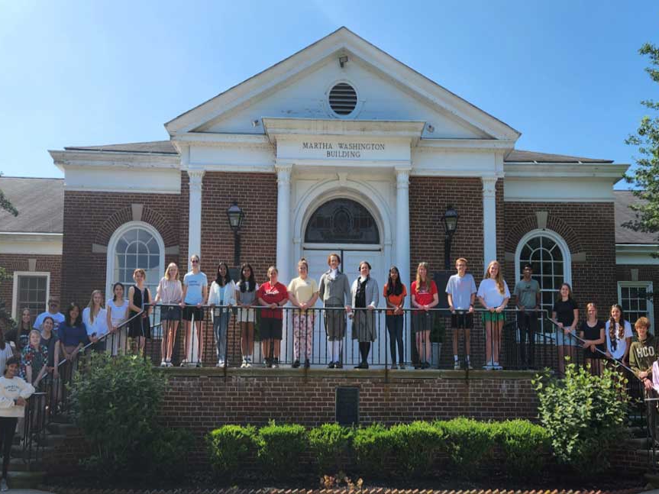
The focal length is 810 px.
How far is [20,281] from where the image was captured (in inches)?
833

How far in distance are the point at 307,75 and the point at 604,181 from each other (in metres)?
6.74

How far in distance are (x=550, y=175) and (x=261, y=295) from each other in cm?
774

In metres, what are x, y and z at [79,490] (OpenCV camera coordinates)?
(-3.13, 3.05, 10.17)

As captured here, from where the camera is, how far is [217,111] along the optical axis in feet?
51.4

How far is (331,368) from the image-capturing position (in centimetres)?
1212

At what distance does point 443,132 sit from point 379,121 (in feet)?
5.29

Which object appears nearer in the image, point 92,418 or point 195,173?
point 92,418

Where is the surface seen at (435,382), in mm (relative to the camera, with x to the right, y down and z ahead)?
(1604, 2053, 12169)

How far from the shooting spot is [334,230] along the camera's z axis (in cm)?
1598

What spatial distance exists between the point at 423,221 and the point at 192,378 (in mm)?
5905

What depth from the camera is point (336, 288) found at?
490 inches

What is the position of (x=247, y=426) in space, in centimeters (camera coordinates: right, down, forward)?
(-113, 248, 1119)

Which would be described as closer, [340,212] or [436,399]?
[436,399]

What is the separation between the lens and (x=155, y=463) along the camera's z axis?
1068cm

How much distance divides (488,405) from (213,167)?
699cm

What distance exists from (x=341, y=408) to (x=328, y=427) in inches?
39.8

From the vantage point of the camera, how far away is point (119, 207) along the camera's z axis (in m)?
16.8

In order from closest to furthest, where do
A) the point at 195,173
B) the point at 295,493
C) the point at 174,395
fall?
the point at 295,493 < the point at 174,395 < the point at 195,173

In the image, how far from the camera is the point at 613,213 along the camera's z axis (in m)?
17.1

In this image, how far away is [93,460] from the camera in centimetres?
1057

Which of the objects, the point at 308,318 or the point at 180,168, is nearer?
the point at 308,318

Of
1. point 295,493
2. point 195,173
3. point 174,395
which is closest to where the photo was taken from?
point 295,493
